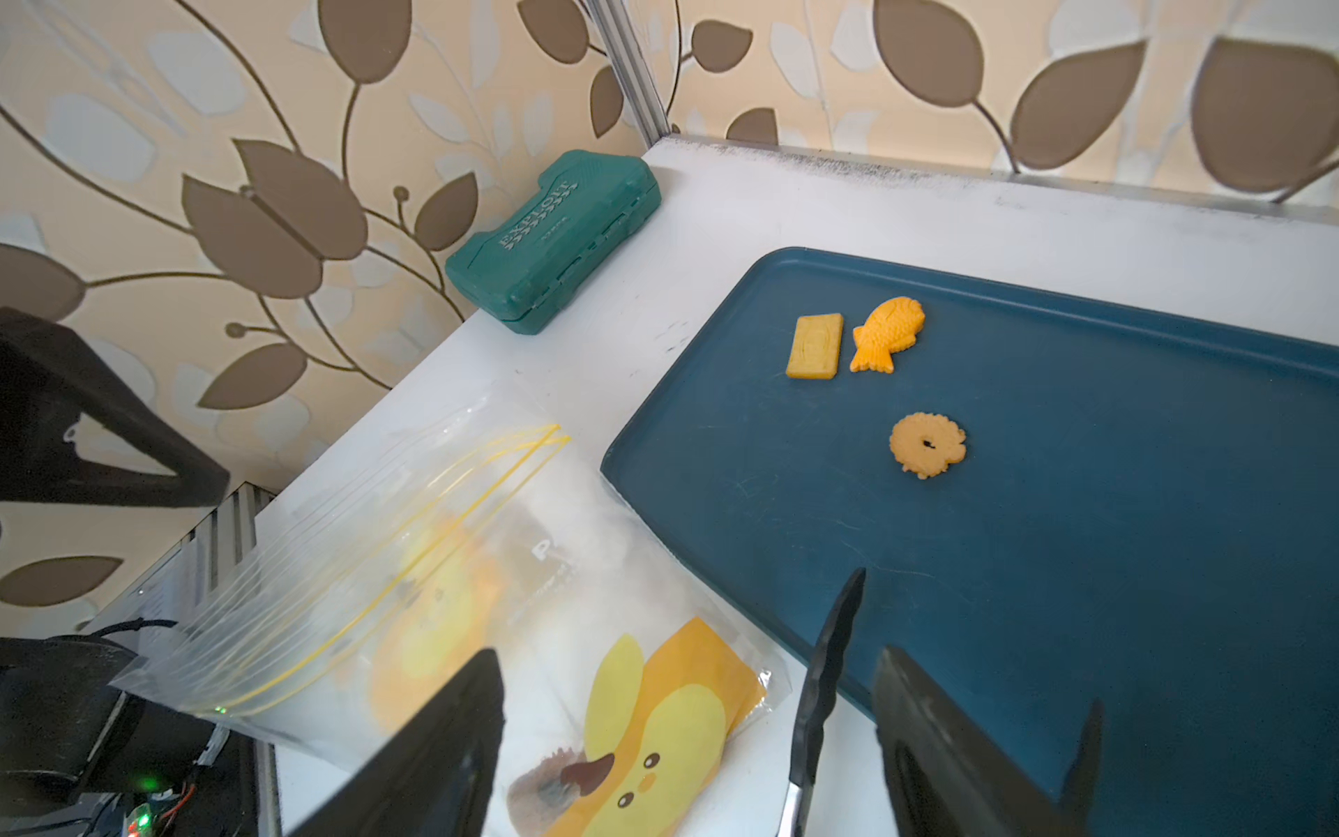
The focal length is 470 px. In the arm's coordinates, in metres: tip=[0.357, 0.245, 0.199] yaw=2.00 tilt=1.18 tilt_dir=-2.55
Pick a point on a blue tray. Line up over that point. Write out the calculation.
Blue tray: pixel (1086, 580)
Spot straight below the gripper: (812, 759)
Gap right in the image: about 0.140 m
Gap up in the image: about 0.065 m
Image right, in the arm's axes = (cos(yaw), sin(yaw)) = (cos(2.00), sin(2.00)) = (-0.416, 0.909)
Image up, in the arm's axes = (-sin(yaw), cos(yaw)) = (-0.909, -0.416)
Move = gap right * image right + gap up * image up = 0.140 * (-0.416, 0.909) + 0.065 * (-0.909, -0.416) = (-0.117, 0.100) m
Target = tip + move = (0.357, 0.245) + (-0.117, 0.100) = (0.240, 0.345) m
Length of the move = sqrt((-0.117)^2 + 0.100^2) = 0.154 m
Lined up before moving (within 0.02 m)? 0.154 >= 0.02, so no
